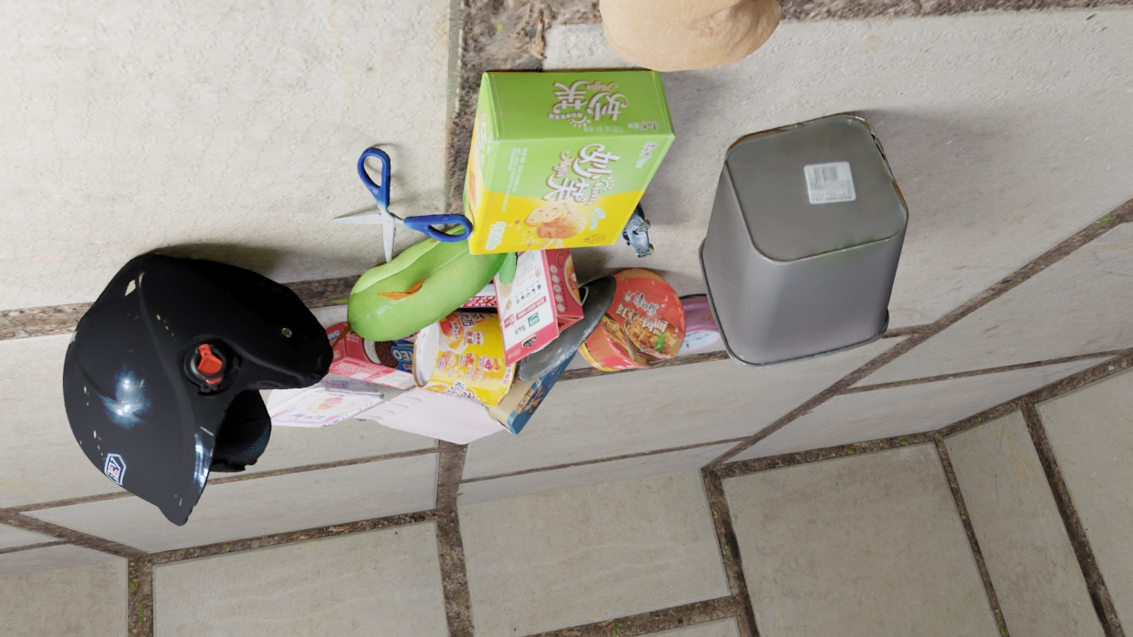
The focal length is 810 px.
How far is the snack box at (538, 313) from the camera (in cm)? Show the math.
Opposite edges: (523, 251), (539, 350)
Physical size ≈ 12.2 cm
Apparent size = √((539 − 523)² + (350 − 251)²) = 100 px
Depth = focal length × physical size ÷ apparent size = 810 × 12.2 ÷ 100 = 98.8 cm
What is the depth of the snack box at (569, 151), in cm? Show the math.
Opposite edges: (471, 139), (675, 139)
Physical size ≈ 18.9 cm
Apparent size = 675 − 471 = 204 px
Depth = focal length × physical size ÷ apparent size = 810 × 18.9 ÷ 204 = 75.0 cm
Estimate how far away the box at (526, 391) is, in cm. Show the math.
Opposite edges: (577, 349), (512, 433)
Physical size ≈ 16.2 cm
Apparent size = √((577 − 512)² + (433 − 349)²) = 106 px
Depth = focal length × physical size ÷ apparent size = 810 × 16.2 ÷ 106 = 123.8 cm
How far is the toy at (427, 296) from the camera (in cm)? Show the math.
Opposite edges: (355, 333), (504, 253)
Physical size ≈ 18.7 cm
Apparent size = √((504 − 355)² + (333 − 253)²) = 169 px
Depth = focal length × physical size ÷ apparent size = 810 × 18.7 ÷ 169 = 89.6 cm
